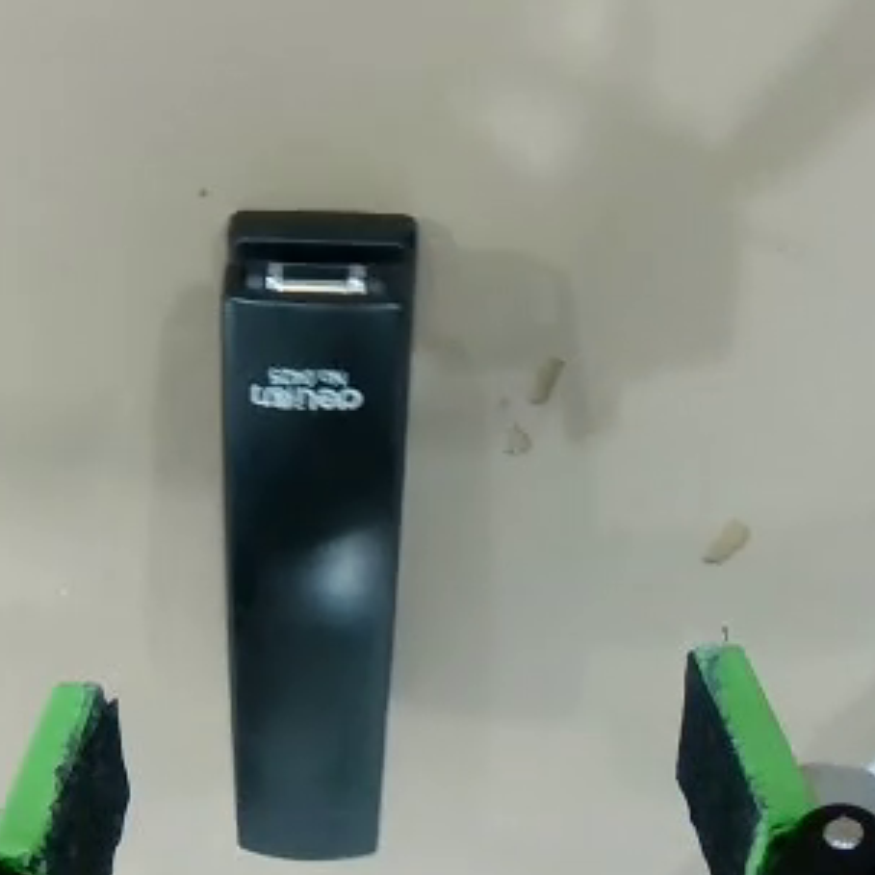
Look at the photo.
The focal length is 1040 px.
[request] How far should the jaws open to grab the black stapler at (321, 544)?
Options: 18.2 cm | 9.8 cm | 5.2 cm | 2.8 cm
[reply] 2.8 cm
